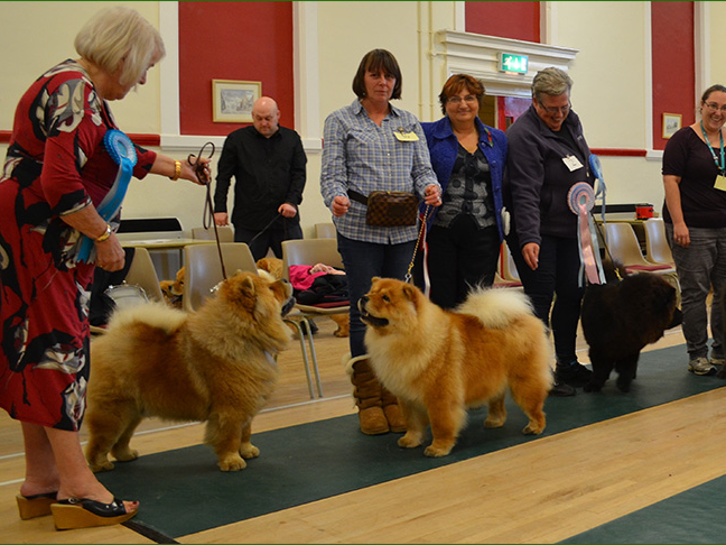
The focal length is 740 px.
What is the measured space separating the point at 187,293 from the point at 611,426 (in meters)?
2.20

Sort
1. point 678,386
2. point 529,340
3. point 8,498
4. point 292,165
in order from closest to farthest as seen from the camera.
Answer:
point 8,498 → point 529,340 → point 678,386 → point 292,165

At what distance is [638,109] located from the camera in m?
10.5

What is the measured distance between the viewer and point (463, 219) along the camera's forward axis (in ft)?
11.3

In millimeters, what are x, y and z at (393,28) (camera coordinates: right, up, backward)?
(330, 2598, -7923)

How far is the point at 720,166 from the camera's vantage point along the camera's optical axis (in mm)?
4172

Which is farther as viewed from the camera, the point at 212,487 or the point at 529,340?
the point at 529,340

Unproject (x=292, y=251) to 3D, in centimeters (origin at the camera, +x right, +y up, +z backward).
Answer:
(-41, 12, -440)

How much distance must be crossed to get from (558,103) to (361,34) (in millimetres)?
4460

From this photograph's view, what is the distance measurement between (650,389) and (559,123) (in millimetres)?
1485

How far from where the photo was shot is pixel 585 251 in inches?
149

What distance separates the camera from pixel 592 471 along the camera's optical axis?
2637 mm

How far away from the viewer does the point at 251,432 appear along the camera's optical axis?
10.7ft

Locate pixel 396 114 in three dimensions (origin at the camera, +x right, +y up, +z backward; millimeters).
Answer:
(148, 701, -3311)

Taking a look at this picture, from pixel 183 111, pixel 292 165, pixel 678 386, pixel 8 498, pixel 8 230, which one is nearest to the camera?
pixel 8 230

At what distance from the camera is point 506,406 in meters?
3.73

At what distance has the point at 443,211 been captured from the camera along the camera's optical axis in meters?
3.45

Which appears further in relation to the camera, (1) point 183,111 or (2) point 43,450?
(1) point 183,111

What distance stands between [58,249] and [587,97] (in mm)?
9055

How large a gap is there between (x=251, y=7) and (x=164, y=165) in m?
5.15

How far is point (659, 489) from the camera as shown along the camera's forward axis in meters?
2.43

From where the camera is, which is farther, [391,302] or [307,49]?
[307,49]

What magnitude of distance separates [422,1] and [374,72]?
545 centimetres
